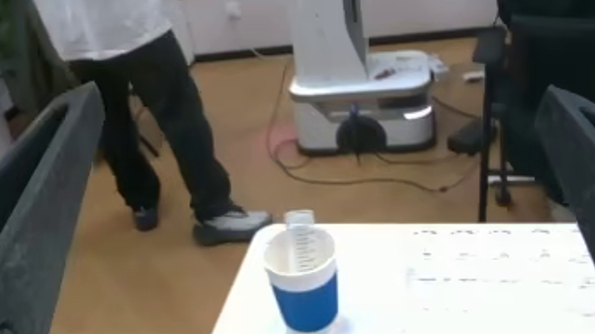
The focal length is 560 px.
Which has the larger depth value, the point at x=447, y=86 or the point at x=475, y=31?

The point at x=475, y=31.

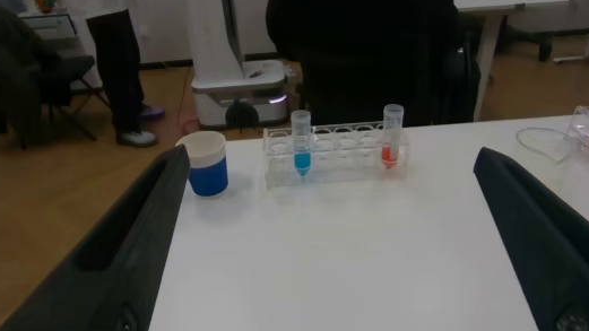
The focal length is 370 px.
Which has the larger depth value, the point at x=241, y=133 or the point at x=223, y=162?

The point at x=241, y=133.

